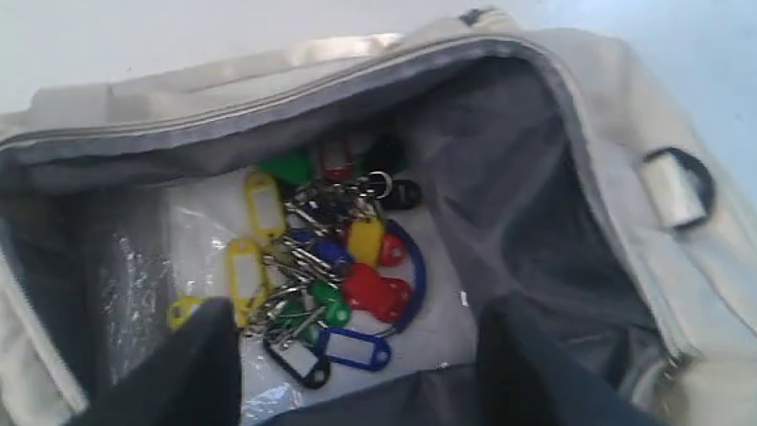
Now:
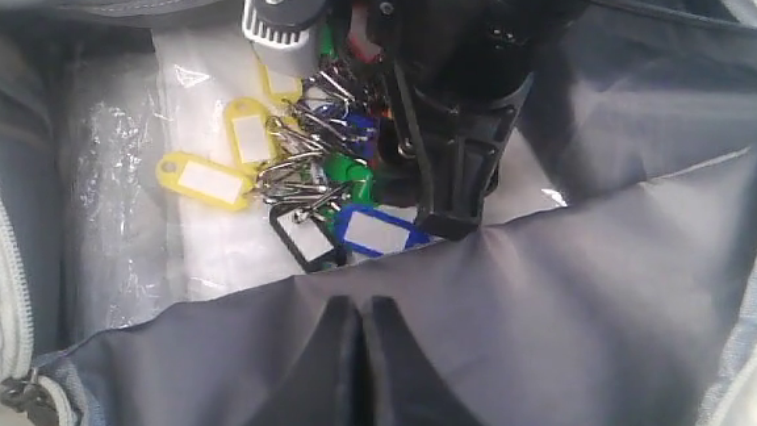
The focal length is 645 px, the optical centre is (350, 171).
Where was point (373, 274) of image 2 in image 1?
[340, 413]
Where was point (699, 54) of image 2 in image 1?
[584, 260]
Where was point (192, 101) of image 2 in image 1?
[194, 241]
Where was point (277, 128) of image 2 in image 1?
[267, 261]
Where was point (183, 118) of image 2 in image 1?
[187, 252]
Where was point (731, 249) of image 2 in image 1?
hidden
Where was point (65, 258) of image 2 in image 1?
[95, 379]
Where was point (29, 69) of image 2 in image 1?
[62, 215]
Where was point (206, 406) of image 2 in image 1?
out of view
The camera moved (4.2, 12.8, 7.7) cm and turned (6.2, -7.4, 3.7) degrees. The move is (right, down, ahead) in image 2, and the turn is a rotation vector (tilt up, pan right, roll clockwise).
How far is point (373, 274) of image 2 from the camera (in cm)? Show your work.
Match in image 1: (340, 413)
Lens distortion: small
Corrected for the turn = (340, 413) rotated by (-6.2, 7.4, -3.7) degrees = (444, 496)
Disparity in y = 496 − 274 = 222 px
Pixels from centre = 496 − 171 = 325 px
Depth = (focal length × move down − pixels from centre × move ahead) ÷ disparity = (645 × 12.8 − 325 × 7.7) ÷ 222 = (8256 − 2502.5) ÷ 222 = 5753.5 ÷ 222 = 25.9 cm
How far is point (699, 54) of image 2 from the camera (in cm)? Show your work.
Match in image 1: (584, 260)
Lens distortion: small
Corrected for the turn = (584, 260) rotated by (-6.2, 7.4, -3.7) degrees = (698, 321)
Disparity in y = 321 − 54 = 267 px
Pixels from centre = 321 − 171 = 150 px
Depth = (focal length × move down − pixels from centre × move ahead) ÷ disparity = (645 × 12.8 − 150 × 7.7) ÷ 267 = (8256 − 1155) ÷ 267 = 7101 ÷ 267 = 26.6 cm
